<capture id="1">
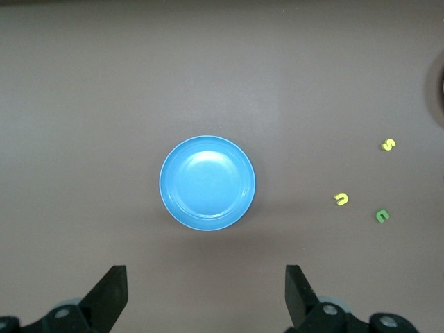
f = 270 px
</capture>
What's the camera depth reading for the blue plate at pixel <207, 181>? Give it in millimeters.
572 mm
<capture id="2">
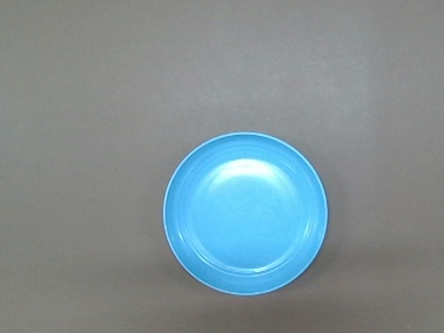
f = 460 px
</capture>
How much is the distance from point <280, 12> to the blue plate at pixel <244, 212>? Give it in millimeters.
248 mm
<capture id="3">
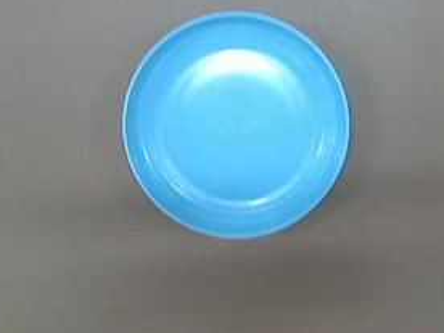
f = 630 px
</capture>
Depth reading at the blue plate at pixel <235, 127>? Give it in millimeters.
562 mm
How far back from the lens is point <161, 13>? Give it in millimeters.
556 mm
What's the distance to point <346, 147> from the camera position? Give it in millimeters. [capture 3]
537 mm
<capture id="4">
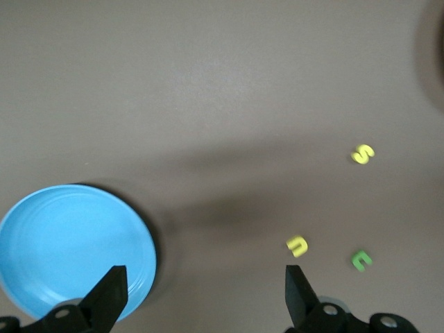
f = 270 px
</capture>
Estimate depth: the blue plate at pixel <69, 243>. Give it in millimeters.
352 mm
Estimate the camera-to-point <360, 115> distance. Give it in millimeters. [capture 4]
342 mm
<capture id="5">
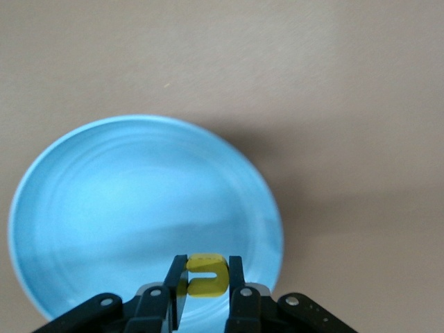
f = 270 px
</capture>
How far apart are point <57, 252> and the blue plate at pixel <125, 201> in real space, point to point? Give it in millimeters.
70 mm
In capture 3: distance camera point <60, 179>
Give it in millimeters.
589 mm
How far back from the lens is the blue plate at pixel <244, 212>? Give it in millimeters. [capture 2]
564 mm
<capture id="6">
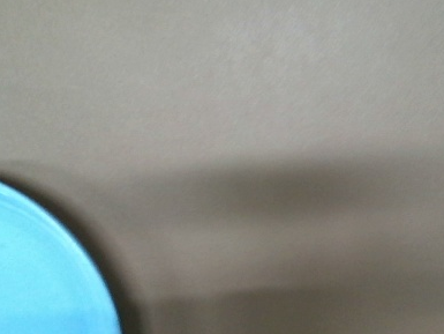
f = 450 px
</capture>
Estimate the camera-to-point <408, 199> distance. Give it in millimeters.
225 mm
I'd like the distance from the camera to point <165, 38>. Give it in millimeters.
232 mm
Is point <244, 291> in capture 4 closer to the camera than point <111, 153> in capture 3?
yes
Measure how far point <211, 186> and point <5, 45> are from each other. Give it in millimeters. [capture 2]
311 mm
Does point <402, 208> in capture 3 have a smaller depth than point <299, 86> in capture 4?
no
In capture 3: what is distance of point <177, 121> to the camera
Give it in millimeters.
565 mm
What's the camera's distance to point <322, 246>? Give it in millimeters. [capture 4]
373 mm
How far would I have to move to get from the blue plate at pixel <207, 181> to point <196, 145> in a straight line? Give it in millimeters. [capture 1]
81 mm
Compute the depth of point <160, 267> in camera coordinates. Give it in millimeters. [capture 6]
245 mm
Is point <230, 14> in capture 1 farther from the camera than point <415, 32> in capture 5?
yes
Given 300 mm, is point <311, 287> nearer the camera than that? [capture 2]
no
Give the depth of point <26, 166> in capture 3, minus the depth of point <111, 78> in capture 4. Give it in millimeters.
267 mm
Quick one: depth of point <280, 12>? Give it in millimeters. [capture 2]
563 mm
